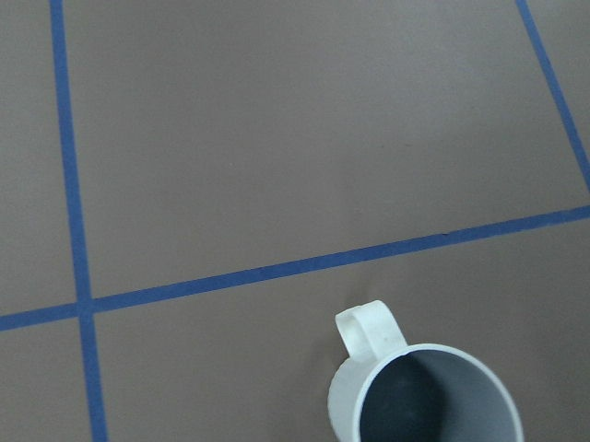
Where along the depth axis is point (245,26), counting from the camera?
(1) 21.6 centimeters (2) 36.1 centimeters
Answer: (2)
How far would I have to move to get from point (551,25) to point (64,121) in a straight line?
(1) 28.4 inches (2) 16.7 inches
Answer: (2)
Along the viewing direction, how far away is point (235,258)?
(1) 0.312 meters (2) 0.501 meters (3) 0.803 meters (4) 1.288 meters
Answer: (1)
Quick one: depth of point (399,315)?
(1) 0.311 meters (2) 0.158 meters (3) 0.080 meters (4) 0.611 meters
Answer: (1)
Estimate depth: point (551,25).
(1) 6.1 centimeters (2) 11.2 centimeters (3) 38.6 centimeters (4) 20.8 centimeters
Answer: (3)
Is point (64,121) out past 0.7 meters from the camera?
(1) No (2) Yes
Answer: (1)
